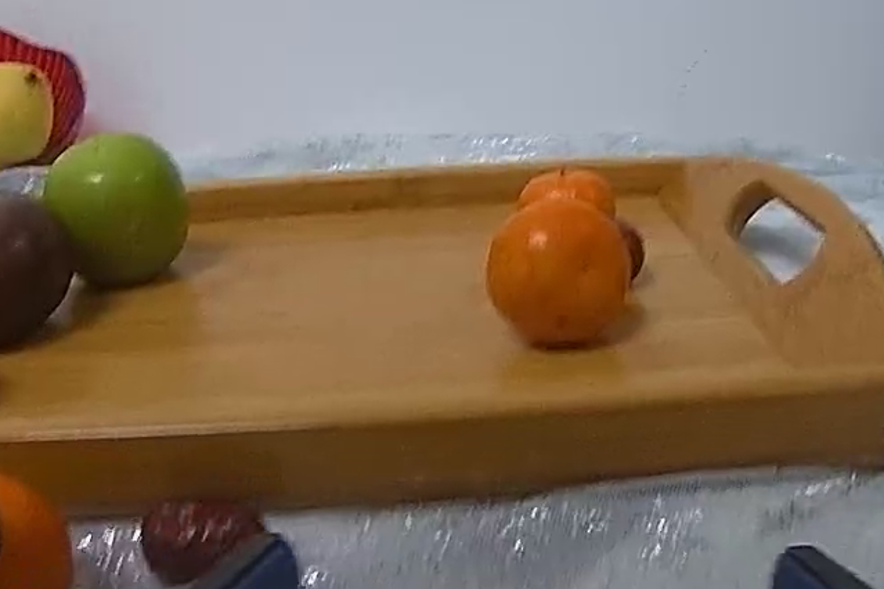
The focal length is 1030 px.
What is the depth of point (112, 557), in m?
0.216
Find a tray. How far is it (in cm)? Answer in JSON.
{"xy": [325, 351], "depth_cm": 30.8}
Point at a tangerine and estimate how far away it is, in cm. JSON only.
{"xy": [555, 277], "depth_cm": 28.9}
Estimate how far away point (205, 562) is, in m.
0.206
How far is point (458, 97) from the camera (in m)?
0.795
